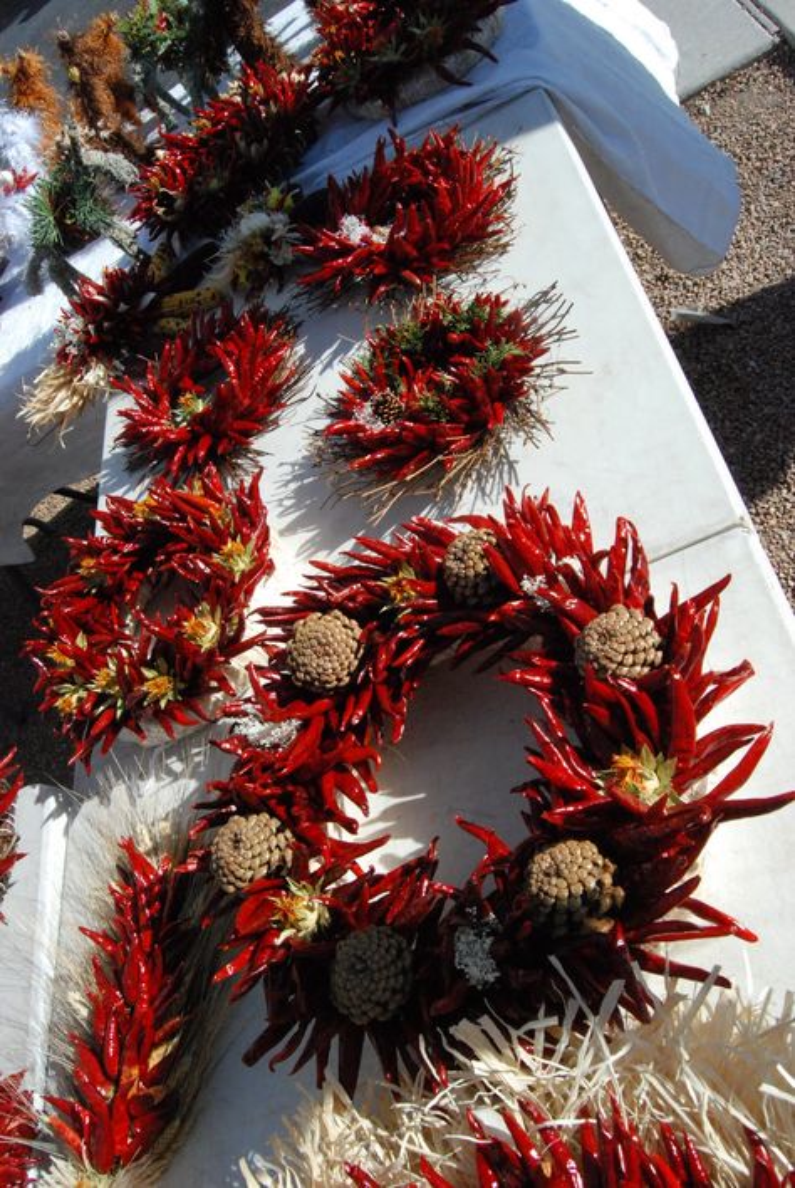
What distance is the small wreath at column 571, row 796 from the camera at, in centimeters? 91.3 cm
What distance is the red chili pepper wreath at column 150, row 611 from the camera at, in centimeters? 131.9 cm
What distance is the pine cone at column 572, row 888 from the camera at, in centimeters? 87.3 cm
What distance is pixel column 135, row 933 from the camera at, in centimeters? 105.7 cm
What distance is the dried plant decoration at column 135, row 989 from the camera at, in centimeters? 102.9 cm
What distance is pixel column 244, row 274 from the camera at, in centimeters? 147.8 cm
